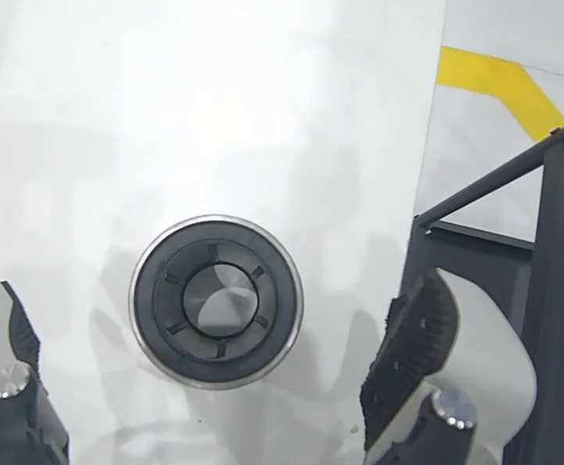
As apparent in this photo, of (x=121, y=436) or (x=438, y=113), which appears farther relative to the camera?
(x=438, y=113)

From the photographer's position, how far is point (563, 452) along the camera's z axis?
385 mm

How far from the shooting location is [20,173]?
0.17 metres

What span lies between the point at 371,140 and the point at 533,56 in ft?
3.40

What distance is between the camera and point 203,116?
0.19 metres

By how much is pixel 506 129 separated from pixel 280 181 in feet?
3.05

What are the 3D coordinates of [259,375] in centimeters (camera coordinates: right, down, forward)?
(-0.7, 4.1, 10.5)

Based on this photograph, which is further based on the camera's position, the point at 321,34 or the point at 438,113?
the point at 438,113

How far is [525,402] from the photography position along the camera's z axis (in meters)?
0.08

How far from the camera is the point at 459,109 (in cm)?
94.4

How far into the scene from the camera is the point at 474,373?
0.264 feet

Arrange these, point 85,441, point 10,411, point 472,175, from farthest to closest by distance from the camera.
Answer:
point 472,175 > point 85,441 > point 10,411

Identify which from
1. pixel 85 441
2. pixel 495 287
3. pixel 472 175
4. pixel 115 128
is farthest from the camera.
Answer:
pixel 472 175

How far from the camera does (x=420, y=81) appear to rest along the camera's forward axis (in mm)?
206

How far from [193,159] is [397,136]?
0.10 m

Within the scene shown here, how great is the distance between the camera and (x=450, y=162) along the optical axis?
91.4 centimetres

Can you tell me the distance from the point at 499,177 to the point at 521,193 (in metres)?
0.41

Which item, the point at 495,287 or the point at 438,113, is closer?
the point at 495,287

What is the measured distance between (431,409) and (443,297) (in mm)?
27

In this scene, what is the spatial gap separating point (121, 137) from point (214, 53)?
65 millimetres

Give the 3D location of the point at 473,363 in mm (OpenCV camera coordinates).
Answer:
(39, 27, 81)

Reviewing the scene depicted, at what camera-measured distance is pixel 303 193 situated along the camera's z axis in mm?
188

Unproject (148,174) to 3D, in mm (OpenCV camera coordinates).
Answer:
(-68, -29, 182)
